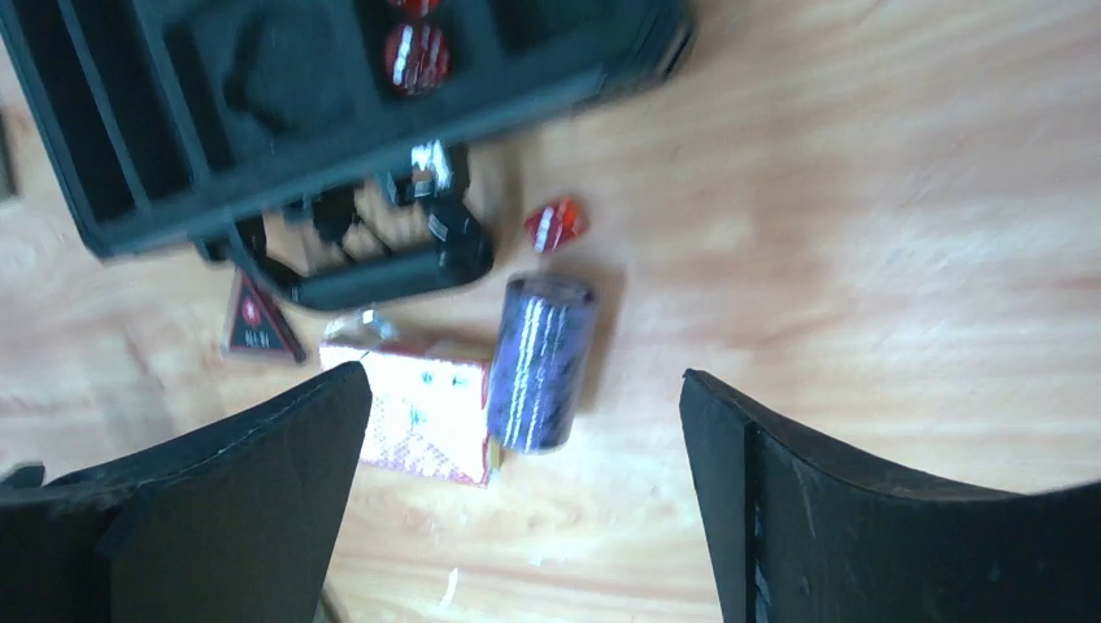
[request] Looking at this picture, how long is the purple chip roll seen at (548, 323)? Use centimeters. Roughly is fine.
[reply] Around 8 cm
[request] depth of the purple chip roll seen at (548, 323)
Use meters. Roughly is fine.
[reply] Around 0.22 m
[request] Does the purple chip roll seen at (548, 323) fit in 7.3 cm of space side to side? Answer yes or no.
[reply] Yes
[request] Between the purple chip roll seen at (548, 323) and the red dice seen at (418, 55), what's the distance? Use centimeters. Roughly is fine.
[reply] Around 11 cm
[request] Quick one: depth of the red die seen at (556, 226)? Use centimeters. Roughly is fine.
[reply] Around 23 cm
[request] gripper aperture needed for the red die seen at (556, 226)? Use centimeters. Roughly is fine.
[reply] Around 2 cm
